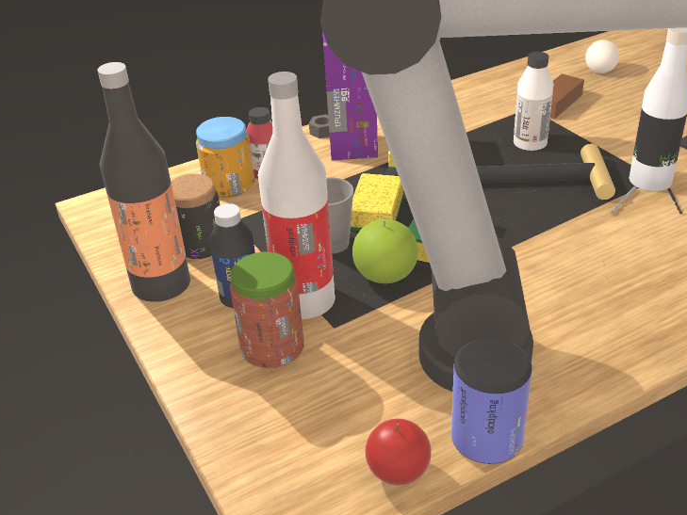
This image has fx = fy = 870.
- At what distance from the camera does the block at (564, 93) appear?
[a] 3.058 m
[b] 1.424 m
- b
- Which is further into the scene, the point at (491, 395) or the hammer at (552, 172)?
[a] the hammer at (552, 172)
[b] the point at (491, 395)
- a
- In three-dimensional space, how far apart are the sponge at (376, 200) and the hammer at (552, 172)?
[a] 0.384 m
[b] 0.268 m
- b
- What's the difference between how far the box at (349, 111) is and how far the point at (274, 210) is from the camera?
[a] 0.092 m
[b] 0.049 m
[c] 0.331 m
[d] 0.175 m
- c
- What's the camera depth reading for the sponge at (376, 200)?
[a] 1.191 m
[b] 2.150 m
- a
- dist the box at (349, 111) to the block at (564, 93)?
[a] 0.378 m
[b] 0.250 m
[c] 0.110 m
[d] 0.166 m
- a
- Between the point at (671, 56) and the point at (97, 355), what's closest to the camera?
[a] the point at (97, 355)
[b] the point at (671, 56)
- b
